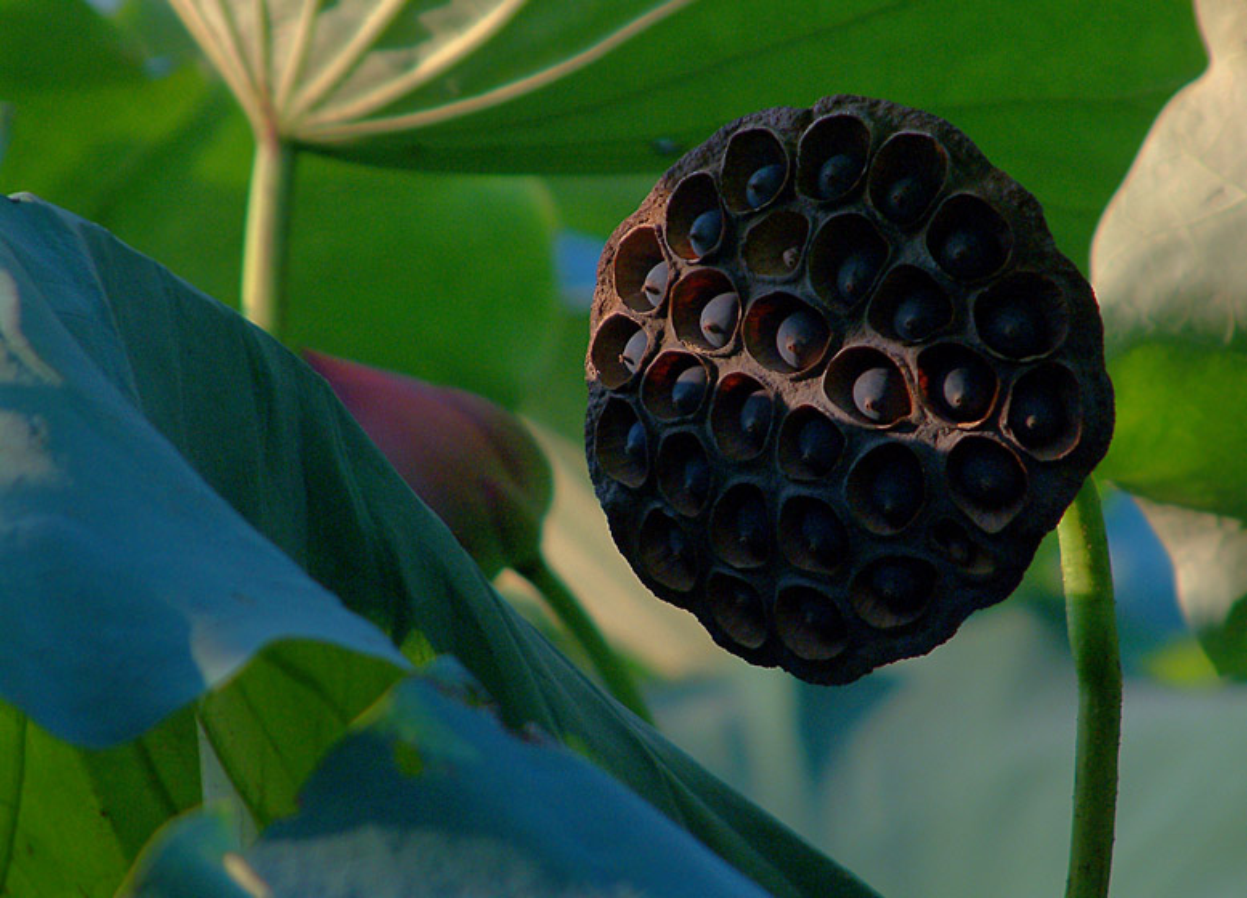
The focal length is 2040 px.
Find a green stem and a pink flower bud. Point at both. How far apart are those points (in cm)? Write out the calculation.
Green stem: pixel (267, 231), depth ≈ 50.2 cm
Pink flower bud: pixel (451, 456), depth ≈ 46.1 cm
Gap across the image ≈ 7.4 cm
Depth gap = 50.2 - 46.1 = 4.1 cm
Distance = √(gap across the image² + depth gap²) = √(7.4² + 4.1²) = 8.5 cm
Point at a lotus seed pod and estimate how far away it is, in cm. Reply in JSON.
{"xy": [841, 385], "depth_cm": 35.0}
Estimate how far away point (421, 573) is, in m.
0.35
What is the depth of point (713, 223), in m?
0.35
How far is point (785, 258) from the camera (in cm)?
35.1
